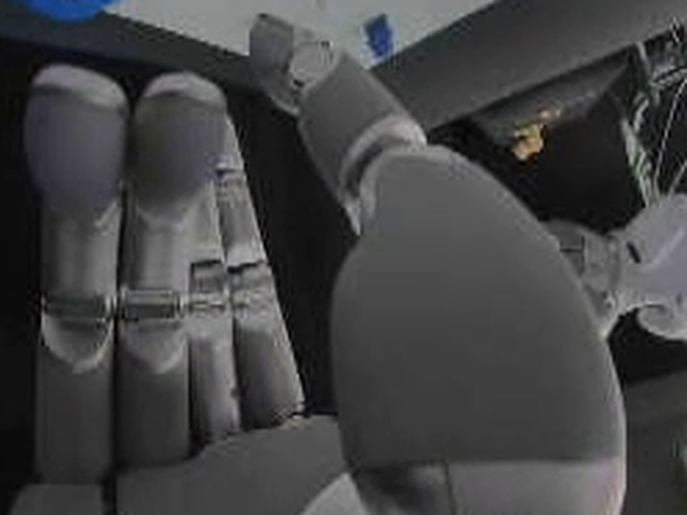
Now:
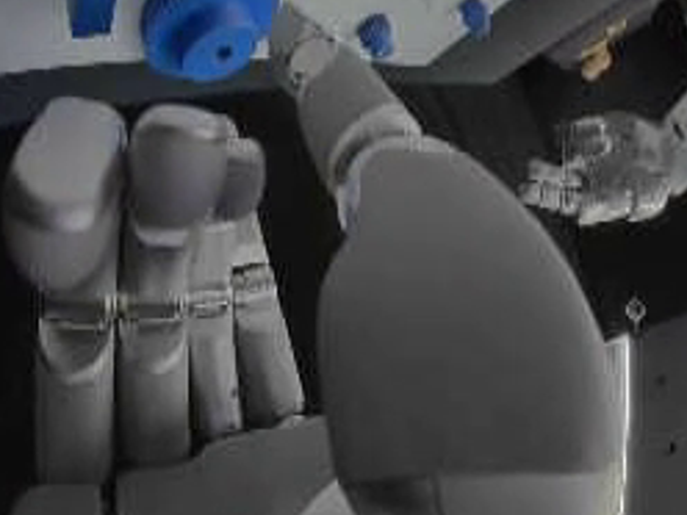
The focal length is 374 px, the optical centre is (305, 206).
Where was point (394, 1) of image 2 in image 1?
out of view
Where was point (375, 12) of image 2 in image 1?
[262, 3]
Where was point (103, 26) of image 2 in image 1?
out of view
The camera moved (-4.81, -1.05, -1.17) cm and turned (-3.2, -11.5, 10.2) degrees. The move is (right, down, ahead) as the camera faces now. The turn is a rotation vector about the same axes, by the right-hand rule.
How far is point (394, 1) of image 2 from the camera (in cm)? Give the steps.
In image 1: out of view, so can't triangulate
Depth ≈ 23.0 cm
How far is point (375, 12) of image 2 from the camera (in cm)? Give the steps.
In image 1: (262, 3)
Lens distortion: too large to triangulate
Depth ≈ 23.3 cm
